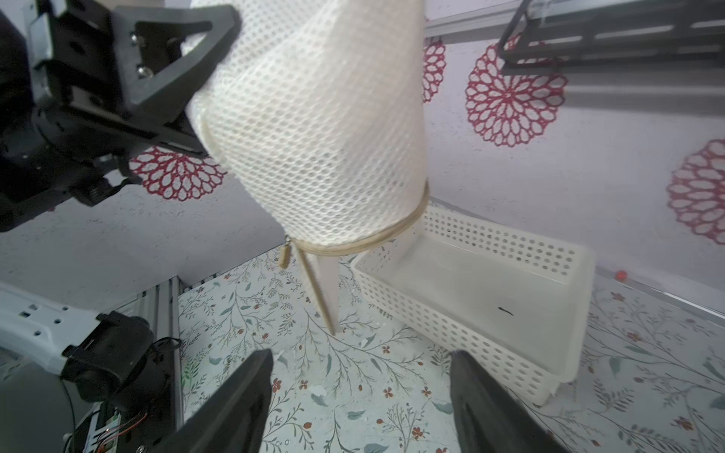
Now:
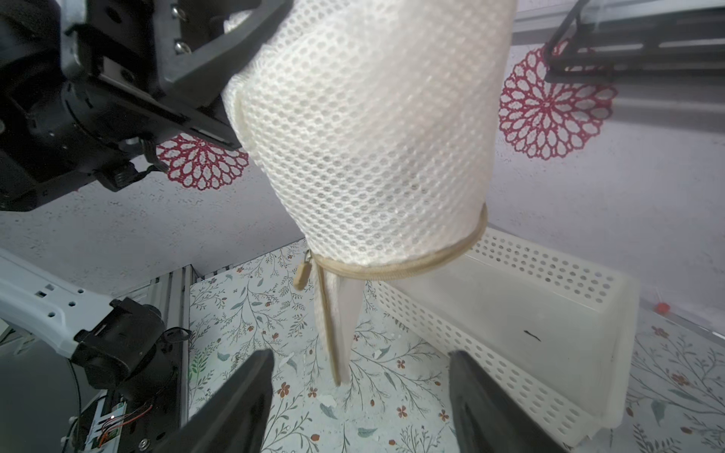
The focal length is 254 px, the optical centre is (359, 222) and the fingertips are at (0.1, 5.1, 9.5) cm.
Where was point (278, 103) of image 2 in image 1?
[239, 126]
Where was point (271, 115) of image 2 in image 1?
[235, 135]
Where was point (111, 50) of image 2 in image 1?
[78, 80]
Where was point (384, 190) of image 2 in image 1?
[334, 187]
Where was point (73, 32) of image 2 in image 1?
[41, 67]
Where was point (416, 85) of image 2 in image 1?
[346, 104]
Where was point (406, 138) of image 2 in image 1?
[346, 144]
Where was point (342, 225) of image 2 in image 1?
[307, 215]
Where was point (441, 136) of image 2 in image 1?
[375, 139]
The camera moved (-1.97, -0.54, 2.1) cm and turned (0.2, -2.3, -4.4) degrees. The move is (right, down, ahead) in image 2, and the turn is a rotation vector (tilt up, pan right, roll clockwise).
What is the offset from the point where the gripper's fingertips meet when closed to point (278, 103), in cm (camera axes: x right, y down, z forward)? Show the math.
Same point in image 1: (239, 126)
Lens distortion: small, but non-square pixels can throw off triangulation
Estimated depth ≈ 11.3 cm
Right of the camera ≈ -3.6 cm
Down from the camera ≈ -4.9 cm
Offset = (right, down, depth) - fingertips = (-3.6, -4.9, 11.3) - (0.1, 5.1, 9.5) = (-3.7, -10.0, 1.8) cm
If I closed now, would that point be between the fingertips? no
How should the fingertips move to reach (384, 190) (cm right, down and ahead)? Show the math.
Same point in image 1: (334, 187)
Lens distortion: small
Corrected for the turn = (334, 187) rotated by (-0.2, 2.3, 4.4) degrees = (347, 187)
Disparity in x = 347 - 384 = -37 px
Pixels from centre = 347 - 359 = -12 px
Depth = (focal length · move right - pixels from centre · move ahead) / disparity = (254 · (-1.97) - (-12) · 2.1) / (-37) = (-500.38 - (-25.2)) / (-37) = -475.18 / (-37) = 12.8 cm
Right of the camera = (x - centre x) · depth / focal length = (384 - 359) · 12.8 / 254 = 1.3 cm
Down from the camera = (y - centre y) · depth / focal length = (190 - 222) · 12.8 / 254 = -1.6 cm
Offset = (right, down, depth) - fingertips = (1.3, -1.6, 12.8) - (0.1, 5.1, 9.5) = (1.2, -6.7, 3.3) cm
If I closed now, would that point be between the fingertips? no
